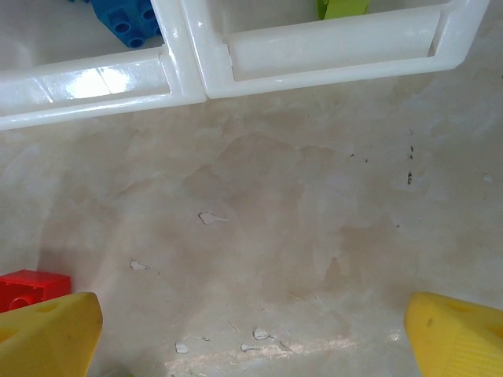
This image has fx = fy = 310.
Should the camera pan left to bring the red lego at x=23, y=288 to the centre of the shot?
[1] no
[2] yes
2

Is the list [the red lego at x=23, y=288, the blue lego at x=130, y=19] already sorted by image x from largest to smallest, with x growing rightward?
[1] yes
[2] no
2

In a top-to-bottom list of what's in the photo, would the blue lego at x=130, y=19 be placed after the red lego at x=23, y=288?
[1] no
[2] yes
1

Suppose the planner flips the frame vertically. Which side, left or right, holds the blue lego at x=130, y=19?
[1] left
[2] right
1

